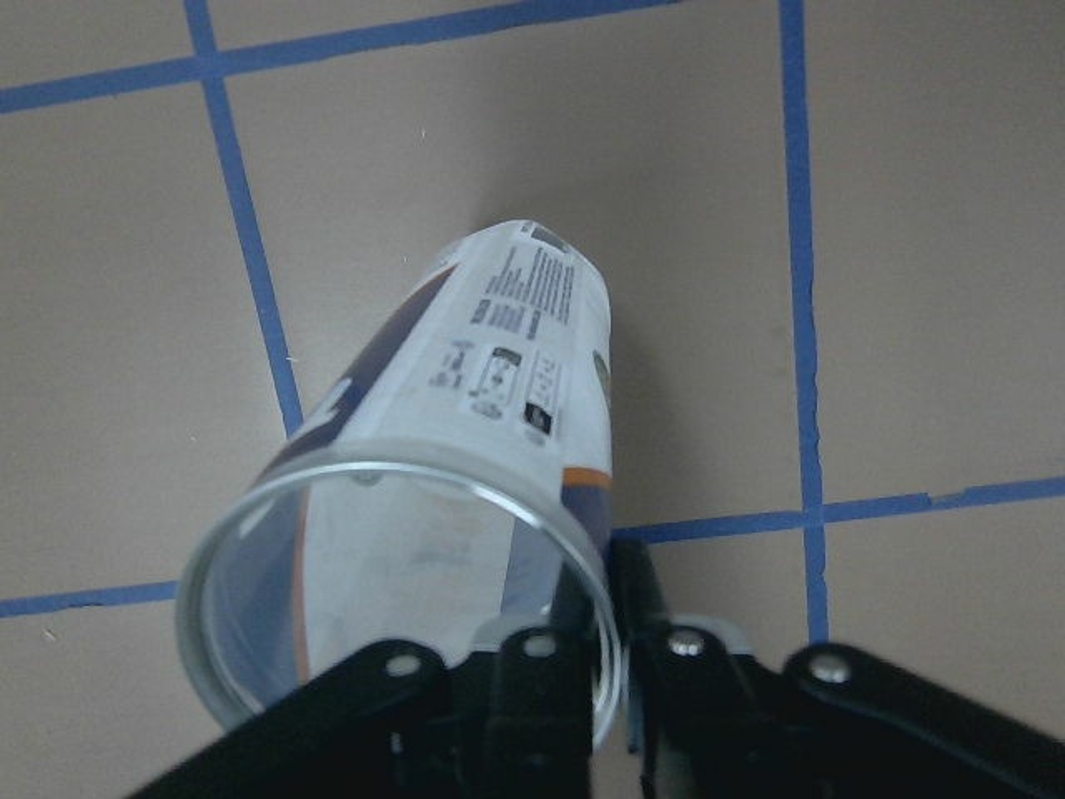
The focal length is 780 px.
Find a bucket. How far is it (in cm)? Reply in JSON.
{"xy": [430, 511], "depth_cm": 21.5}
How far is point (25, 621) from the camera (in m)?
0.40
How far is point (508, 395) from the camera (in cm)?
16.3
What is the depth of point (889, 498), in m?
0.37
